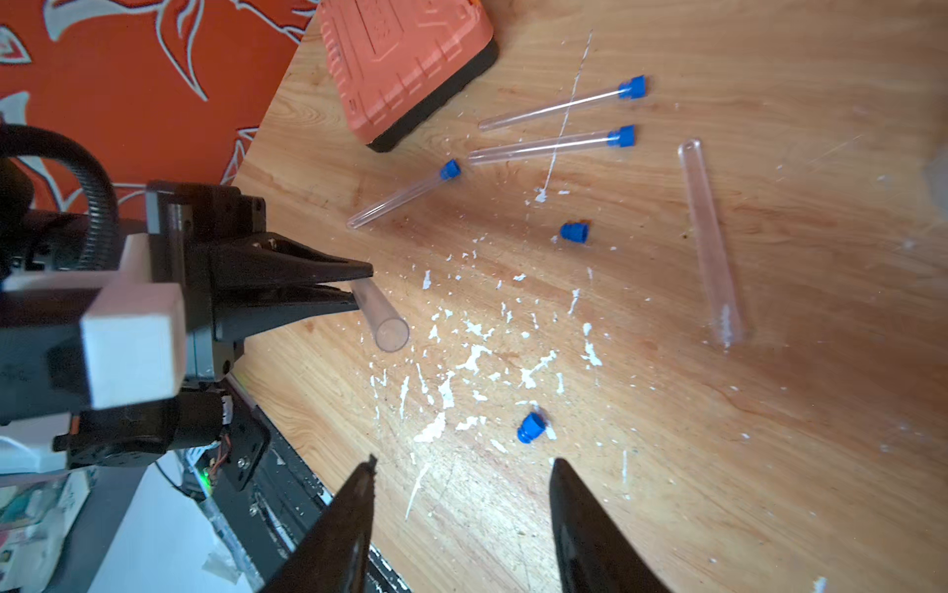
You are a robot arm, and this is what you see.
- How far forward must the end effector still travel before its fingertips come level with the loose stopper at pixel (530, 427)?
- The loose stopper at pixel (530, 427): 12.5 centimetres.
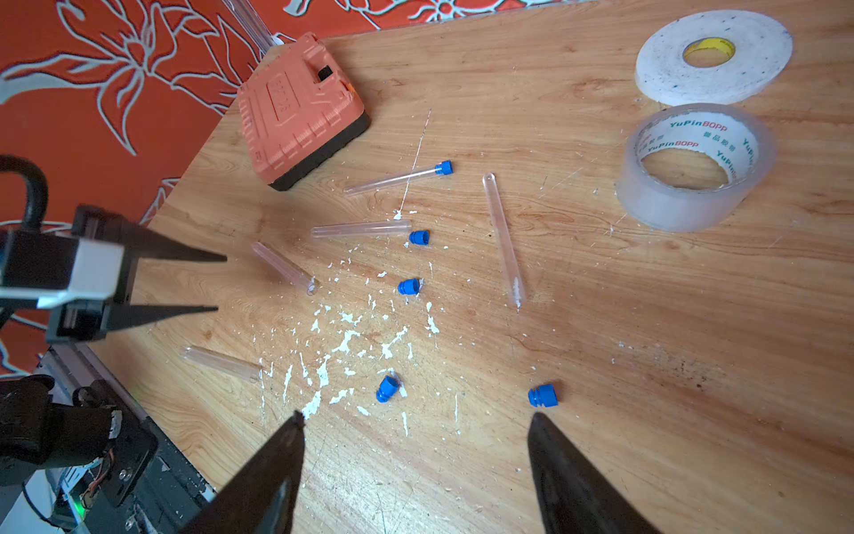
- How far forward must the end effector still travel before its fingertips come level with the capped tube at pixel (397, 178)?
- The capped tube at pixel (397, 178): 35.6 centimetres.
